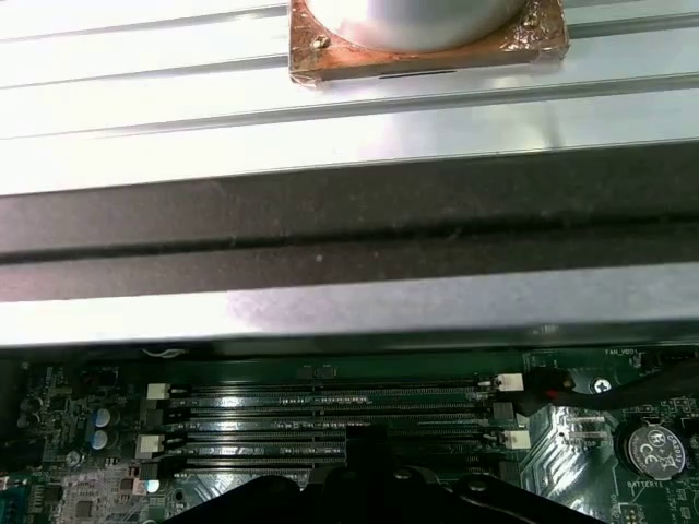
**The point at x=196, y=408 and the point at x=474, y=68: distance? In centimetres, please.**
~22.7cm

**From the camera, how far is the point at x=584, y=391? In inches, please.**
~6.8in

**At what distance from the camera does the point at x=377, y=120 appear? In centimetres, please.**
~24.0cm

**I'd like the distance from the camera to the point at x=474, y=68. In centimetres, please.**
~24.1cm

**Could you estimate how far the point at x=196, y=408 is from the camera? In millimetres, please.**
~185mm

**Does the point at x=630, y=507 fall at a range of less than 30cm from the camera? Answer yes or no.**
Yes

